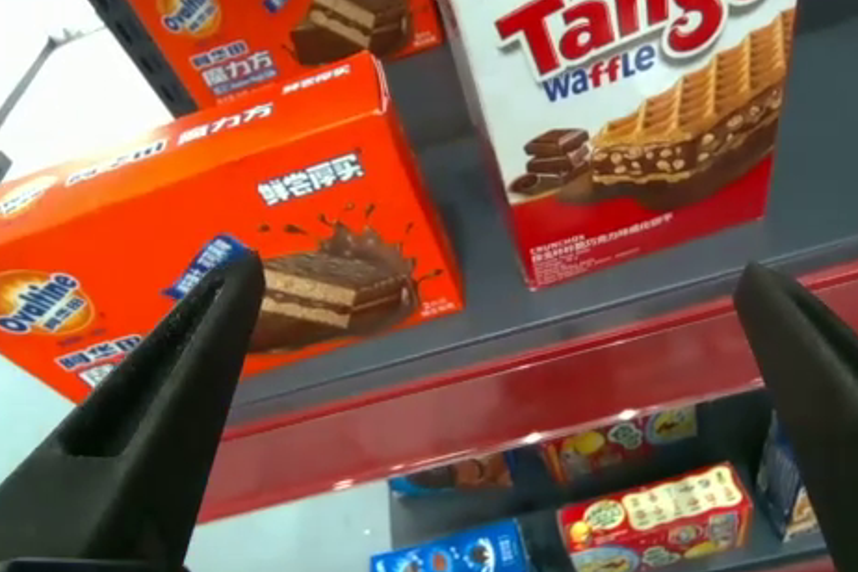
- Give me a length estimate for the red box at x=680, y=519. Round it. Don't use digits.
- Fifteen centimetres
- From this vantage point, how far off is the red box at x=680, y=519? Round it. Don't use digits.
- Forty-eight centimetres
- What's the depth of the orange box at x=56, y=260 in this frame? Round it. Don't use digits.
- Twenty centimetres
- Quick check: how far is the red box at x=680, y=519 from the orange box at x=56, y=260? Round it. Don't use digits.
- Forty-six centimetres
